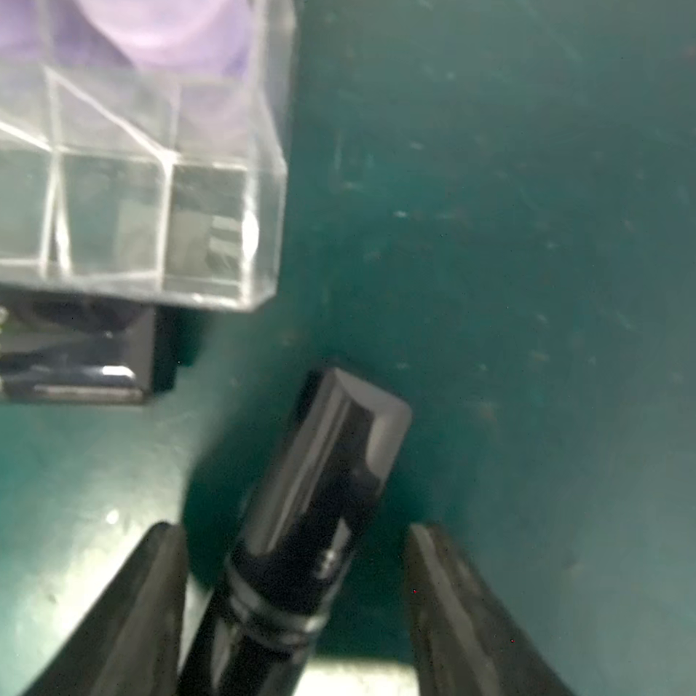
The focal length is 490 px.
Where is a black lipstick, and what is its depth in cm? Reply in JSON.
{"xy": [316, 501], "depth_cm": 8.1}
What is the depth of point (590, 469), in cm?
9.7
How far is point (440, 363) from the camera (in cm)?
9.9
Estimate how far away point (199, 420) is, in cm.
10.2
